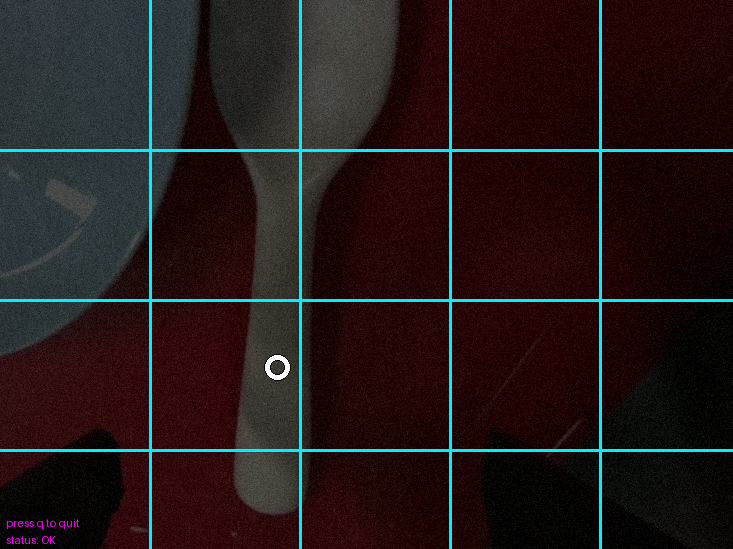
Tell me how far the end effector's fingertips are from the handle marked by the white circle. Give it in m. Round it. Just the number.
0.03
